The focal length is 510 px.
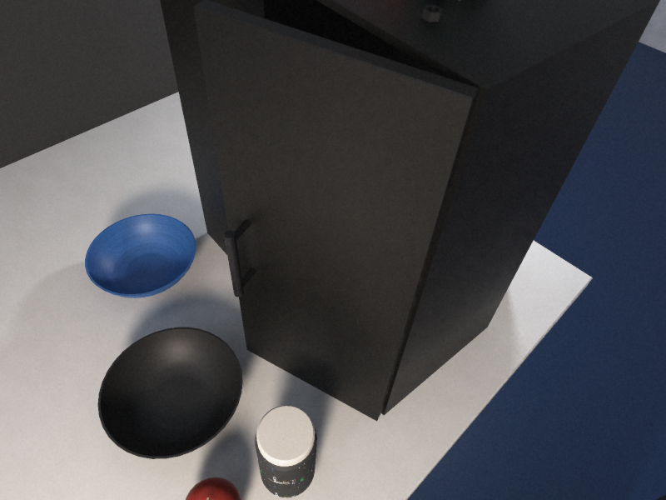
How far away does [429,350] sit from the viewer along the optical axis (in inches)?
25.51

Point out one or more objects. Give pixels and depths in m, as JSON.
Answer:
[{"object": "jar", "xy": [286, 450], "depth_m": 0.545}, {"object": "bowl", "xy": [170, 392], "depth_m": 0.711}]

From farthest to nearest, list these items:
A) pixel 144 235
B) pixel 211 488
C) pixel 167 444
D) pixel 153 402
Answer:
pixel 144 235, pixel 153 402, pixel 167 444, pixel 211 488

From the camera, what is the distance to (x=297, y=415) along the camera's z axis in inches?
22.45

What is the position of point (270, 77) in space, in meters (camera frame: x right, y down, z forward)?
(-0.047, -0.129, 0.384)

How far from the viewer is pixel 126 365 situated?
27.59 inches

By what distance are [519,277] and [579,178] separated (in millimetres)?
1470

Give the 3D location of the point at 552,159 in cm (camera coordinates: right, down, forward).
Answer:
(21.3, -8.8, 49.7)

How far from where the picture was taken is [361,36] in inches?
28.30

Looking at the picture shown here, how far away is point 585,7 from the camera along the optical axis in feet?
1.33

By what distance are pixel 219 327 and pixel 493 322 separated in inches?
17.04

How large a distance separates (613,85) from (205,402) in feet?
2.01

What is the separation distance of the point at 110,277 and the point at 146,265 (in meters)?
0.06

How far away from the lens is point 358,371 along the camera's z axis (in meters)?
0.63

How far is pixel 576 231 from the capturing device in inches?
75.84

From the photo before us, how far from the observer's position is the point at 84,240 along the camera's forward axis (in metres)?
0.89

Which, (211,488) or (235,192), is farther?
(211,488)

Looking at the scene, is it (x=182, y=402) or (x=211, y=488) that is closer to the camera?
(x=211, y=488)
